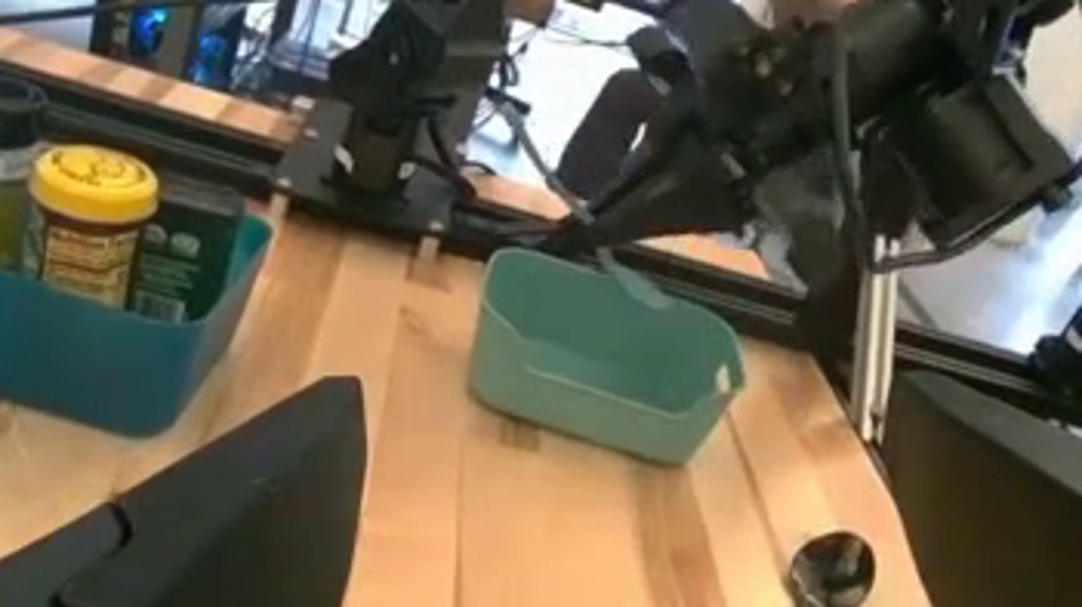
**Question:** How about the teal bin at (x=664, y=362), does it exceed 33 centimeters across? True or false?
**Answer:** false

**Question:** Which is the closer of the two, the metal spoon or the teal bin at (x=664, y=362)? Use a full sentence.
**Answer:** Looking at the metal spoon and the teal bin at (x=664, y=362), what sits nearer the lens is the metal spoon.

